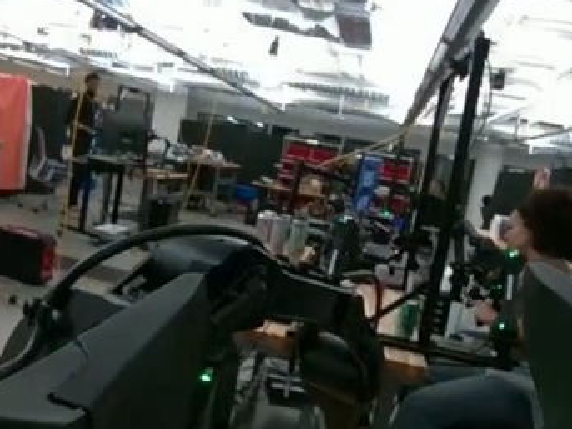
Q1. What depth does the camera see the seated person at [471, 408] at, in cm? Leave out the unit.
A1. 170.0

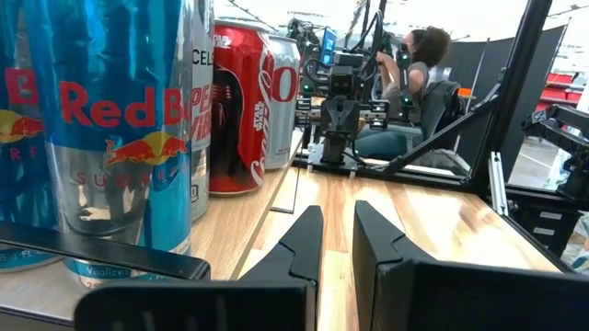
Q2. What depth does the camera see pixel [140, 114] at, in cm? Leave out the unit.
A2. 10.4

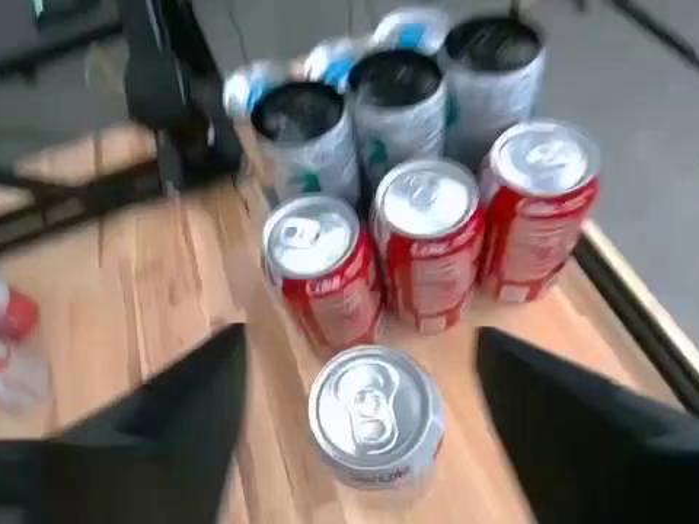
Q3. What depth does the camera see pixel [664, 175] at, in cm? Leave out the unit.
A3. 150.9

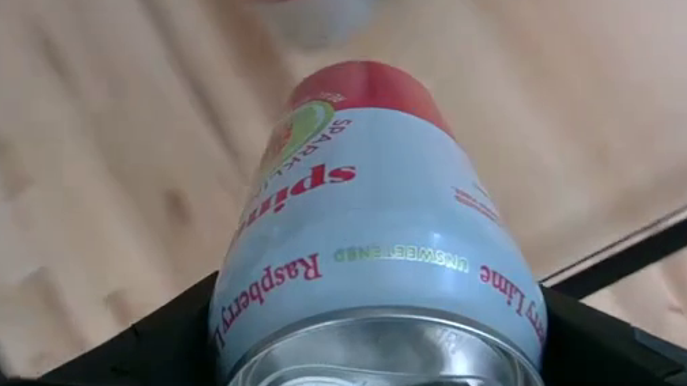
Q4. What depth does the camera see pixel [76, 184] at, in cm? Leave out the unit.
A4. 40.9

